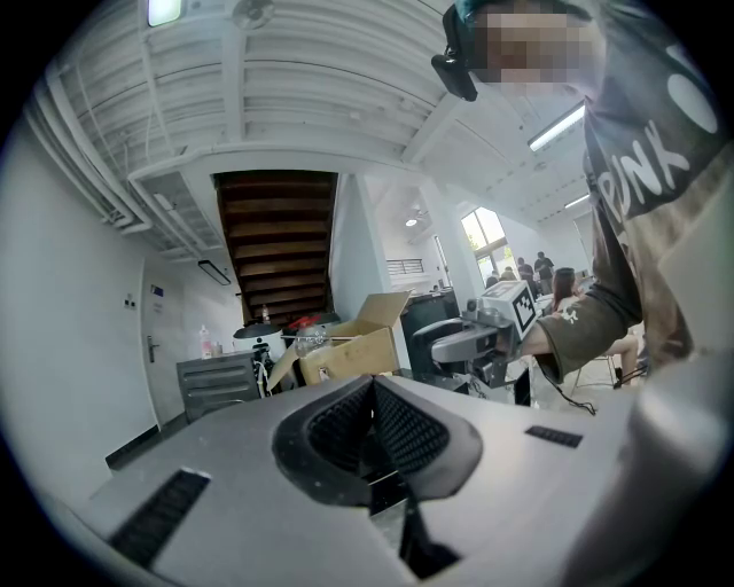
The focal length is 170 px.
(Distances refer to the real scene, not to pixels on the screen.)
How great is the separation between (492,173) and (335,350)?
10.764ft

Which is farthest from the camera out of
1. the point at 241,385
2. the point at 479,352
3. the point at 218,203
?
the point at 218,203

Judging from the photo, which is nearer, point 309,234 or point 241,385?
point 241,385

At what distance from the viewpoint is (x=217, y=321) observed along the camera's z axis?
10.777 ft

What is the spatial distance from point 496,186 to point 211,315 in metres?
6.29

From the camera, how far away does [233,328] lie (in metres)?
3.71

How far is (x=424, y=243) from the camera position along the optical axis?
5.73 m

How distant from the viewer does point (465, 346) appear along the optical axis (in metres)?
0.20

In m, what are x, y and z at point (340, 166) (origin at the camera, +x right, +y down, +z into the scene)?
(-0.285, -1.214, 1.445)

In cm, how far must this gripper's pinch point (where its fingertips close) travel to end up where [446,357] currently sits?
12.5

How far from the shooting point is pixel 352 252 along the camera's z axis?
1905mm

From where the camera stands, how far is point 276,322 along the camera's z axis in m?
2.60

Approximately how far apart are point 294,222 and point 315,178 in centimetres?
58.2

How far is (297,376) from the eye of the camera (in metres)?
1.68

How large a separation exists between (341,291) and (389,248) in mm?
3283

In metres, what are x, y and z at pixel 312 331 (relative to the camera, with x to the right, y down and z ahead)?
(-0.369, 0.257, 1.072)

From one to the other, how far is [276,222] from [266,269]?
2.122 ft

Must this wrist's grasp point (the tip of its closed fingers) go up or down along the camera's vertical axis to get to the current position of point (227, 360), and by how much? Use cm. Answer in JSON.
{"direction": "down", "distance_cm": 34.2}

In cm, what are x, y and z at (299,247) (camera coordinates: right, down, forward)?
(-89.7, -58.3, 210.0)

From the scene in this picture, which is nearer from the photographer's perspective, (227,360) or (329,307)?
(227,360)

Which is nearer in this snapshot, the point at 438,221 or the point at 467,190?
the point at 438,221

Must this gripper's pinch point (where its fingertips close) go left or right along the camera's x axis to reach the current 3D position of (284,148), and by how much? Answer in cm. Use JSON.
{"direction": "left", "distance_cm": 70.3}

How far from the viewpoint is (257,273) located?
203.3 cm

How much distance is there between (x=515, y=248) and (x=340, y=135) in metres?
6.11

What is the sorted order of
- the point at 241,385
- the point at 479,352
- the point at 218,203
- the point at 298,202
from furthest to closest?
the point at 298,202
the point at 218,203
the point at 241,385
the point at 479,352

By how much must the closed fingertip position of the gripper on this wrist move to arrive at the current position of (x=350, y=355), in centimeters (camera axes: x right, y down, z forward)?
(-11.7, 31.0, 83.6)

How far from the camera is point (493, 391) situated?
34.38 inches
